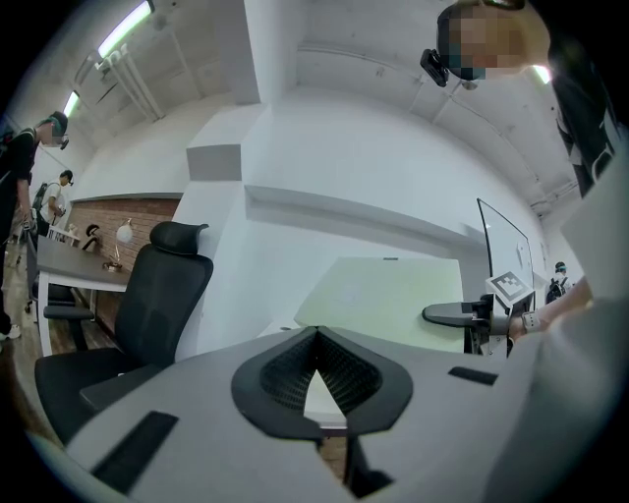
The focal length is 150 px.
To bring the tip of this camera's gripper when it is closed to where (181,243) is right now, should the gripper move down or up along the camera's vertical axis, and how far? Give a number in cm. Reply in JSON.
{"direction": "up", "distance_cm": 9.1}

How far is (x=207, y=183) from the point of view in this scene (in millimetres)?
741

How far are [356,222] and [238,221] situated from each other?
2.363ft

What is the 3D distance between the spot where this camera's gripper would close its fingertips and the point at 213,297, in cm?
76.1

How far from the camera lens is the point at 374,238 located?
908 millimetres

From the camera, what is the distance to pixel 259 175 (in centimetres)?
79.6

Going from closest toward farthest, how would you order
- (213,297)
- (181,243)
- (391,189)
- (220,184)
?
(181,243) → (213,297) → (220,184) → (391,189)

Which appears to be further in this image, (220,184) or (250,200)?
(250,200)

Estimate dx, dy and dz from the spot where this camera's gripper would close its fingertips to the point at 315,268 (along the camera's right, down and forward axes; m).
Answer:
(-0.002, 0.044, 0.732)

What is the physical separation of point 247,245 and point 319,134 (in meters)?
0.94

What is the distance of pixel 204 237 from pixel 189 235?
126mm

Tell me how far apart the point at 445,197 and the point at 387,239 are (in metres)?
0.60

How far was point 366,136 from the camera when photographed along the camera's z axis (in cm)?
95.0

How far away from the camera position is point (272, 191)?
2.647 ft

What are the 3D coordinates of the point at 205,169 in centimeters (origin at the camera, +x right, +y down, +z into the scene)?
(-66.1, -50.0, 71.3)

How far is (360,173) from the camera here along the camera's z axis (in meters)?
0.84

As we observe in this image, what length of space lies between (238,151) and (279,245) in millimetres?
576

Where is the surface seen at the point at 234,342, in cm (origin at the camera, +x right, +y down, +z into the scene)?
(-45.5, 51.5, 70.3)

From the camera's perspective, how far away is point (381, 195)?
80.9cm

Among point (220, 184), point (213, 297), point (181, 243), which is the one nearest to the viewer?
point (181, 243)

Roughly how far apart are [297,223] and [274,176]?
313mm

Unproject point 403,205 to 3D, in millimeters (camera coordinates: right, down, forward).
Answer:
(539, -280, 805)

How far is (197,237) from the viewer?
52.1 centimetres

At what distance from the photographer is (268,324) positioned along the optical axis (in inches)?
29.71

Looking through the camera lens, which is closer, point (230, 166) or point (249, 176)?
point (230, 166)

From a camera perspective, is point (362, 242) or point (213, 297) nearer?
point (213, 297)

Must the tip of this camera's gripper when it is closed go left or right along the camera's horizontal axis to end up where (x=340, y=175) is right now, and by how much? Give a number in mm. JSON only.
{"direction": "right", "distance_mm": 146}
